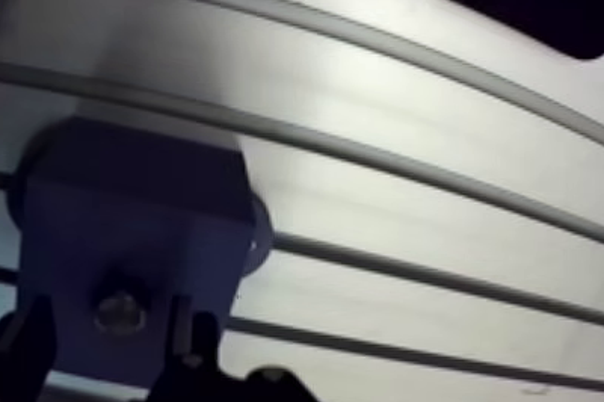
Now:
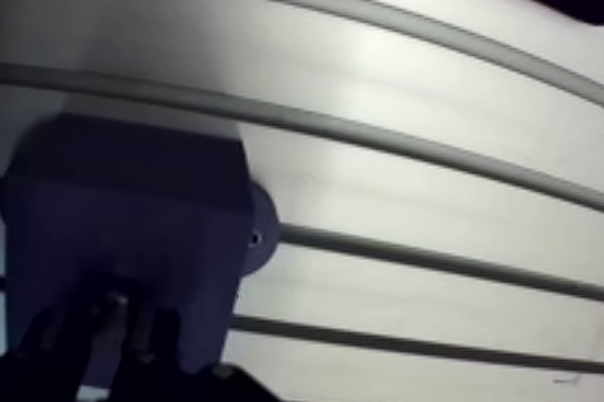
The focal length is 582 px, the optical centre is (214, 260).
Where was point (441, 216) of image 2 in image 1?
[422, 231]
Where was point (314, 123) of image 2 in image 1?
[307, 138]
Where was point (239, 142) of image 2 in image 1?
[239, 154]
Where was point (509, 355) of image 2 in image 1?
[481, 365]
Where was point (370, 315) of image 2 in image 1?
[350, 320]
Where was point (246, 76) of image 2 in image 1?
[246, 91]
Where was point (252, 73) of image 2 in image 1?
[252, 88]
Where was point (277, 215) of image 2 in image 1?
[271, 223]
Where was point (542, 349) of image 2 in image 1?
[513, 360]
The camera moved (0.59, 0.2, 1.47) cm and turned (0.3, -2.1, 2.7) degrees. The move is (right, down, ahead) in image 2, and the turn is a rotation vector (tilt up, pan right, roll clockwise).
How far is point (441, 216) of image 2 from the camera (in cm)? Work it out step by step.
Same point in image 1: (422, 231)
Lens distortion: too large to triangulate
Depth by eye ~ 24.7 cm
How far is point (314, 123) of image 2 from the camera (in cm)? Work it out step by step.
Same point in image 1: (307, 138)
Lens distortion: small
Corrected for the turn = (307, 138) rotated by (-0.3, 2.1, -2.7) degrees = (323, 136)
Shift in y = 136 - 123 = 13 px
Pixels from centre = 136 - 260 = -124 px
Depth = (focal length * move down - pixels from centre * move ahead) / shift = (582 * 0.2 - (-124) * 1.47) / 13 = (116.4 - (-182.28)) / 13 = 298.68 / 13 = 23.0 cm
